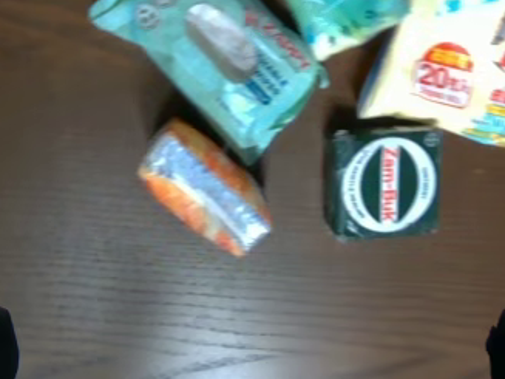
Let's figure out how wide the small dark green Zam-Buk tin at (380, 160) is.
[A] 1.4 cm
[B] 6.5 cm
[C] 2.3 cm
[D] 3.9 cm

[B] 6.5 cm

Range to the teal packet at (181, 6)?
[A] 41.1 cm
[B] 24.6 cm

[B] 24.6 cm

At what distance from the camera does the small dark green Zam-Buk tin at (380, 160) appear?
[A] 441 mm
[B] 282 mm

[B] 282 mm

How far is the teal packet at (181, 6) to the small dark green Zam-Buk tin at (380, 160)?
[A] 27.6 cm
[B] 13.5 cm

[B] 13.5 cm

